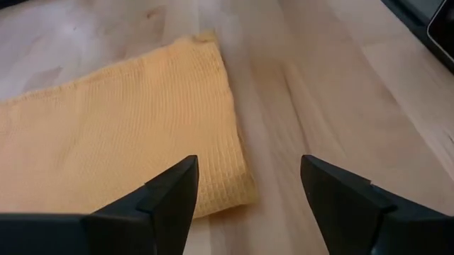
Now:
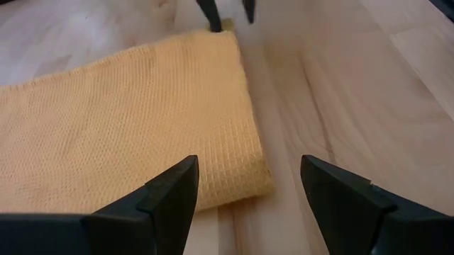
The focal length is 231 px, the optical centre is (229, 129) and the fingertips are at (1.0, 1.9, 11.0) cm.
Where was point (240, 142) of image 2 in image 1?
[225, 158]
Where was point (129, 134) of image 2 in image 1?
[121, 147]
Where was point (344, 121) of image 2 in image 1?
[322, 128]
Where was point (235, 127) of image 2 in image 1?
[221, 142]
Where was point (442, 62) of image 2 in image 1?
[405, 73]
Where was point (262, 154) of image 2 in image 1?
[245, 168]
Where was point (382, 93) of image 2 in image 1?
[355, 102]
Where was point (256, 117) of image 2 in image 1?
[240, 130]
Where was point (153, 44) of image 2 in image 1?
[142, 57]
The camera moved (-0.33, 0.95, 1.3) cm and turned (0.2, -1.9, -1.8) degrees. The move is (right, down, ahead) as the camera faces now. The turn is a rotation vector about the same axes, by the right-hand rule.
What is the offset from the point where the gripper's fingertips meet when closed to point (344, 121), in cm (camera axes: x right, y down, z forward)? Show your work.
In image 1: (322, 128)
Lens distortion: small
Corrected for the turn = (322, 128) rotated by (-0.2, 1.9, 1.8) degrees = (331, 132)
Disparity in x = 331 − 344 = -13 px
Pixels from centre = 331 − 229 = 102 px
Depth = (focal length × move right − pixels from centre × move ahead) / disparity = (231 × (-0.33) − 102 × 1.3) / (-13) = (-76.23 − 132.6) / (-13) = -208.83 / (-13) = 16.1 cm
Right of the camera = (x − centre x) × depth / focal length = (344 − 229) × 16.1 / 231 = 8.0 cm
Down from the camera = (y − centre y) × depth / focal length = (121 − 129) × 16.1 / 231 = -0.6 cm
Offset = (right, down, depth) − fingertips = (8.0, -0.6, 16.1) − (1.0, 1.9, 11.0) = (7.0, -2.5, 5.1) cm
Between the fingers? no
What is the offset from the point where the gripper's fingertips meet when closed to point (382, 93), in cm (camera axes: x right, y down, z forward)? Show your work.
In image 1: (355, 102)
Lens distortion: small
Corrected for the turn = (355, 102) rotated by (-0.2, 1.9, 1.8) degrees = (366, 106)
Disparity in x = 366 − 382 = -16 px
Pixels from centre = 366 − 229 = 137 px
Depth = (focal length × move right − pixels from centre × move ahead) / disparity = (231 × (-0.33) − 137 × 1.3) / (-16) = (-76.23 − 178.1) / (-16) = -254.33 / (-16) = 15.9 cm
Right of the camera ≈ 10.7 cm
Down from the camera ≈ -2.5 cm
Offset = (right, down, depth) − fingertips = (10.7, -2.5, 15.9) − (1.0, 1.9, 11.0) = (9.7, -4.4, 4.9) cm
Between the fingers? no
